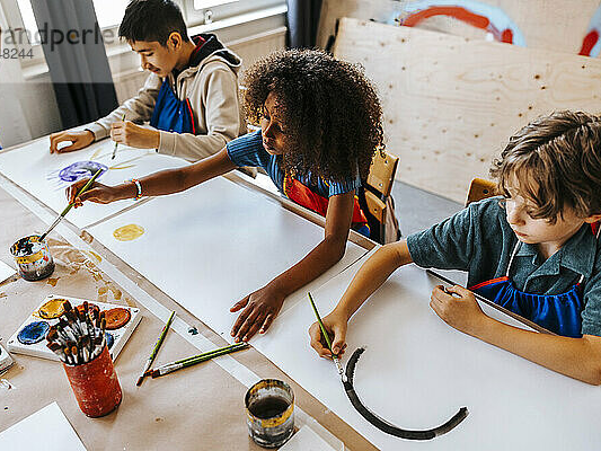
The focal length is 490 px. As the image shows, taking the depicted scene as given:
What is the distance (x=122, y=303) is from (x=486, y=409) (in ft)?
2.17

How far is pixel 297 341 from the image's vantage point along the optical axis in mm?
861

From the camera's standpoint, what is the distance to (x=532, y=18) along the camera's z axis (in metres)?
2.17

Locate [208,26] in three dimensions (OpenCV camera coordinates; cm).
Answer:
(-48, -102, 252)

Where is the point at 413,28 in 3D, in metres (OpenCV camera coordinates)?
(0.57, -0.99, 2.49)

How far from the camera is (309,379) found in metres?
0.79

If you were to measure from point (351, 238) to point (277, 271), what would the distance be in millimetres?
210

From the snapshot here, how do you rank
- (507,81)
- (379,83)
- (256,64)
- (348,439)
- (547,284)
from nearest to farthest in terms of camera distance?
1. (348,439)
2. (547,284)
3. (256,64)
4. (507,81)
5. (379,83)

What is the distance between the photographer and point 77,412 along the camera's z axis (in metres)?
0.74

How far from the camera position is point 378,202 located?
1.29 m

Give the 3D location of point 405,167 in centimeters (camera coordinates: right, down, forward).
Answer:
(58, -32, 274)

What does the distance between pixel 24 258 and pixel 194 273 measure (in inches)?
13.2

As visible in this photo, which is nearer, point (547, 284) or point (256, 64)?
point (547, 284)

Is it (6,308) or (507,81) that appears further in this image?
(507,81)

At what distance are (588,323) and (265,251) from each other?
62 cm

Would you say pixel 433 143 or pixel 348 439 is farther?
pixel 433 143

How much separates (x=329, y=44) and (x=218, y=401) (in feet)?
8.34

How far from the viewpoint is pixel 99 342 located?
0.70 meters

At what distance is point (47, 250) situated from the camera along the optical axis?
1.02 metres

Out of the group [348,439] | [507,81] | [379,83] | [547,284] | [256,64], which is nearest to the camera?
[348,439]

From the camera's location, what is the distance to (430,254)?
3.28 feet

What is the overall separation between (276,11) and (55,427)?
2591 mm

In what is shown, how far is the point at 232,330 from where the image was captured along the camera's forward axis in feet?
2.86
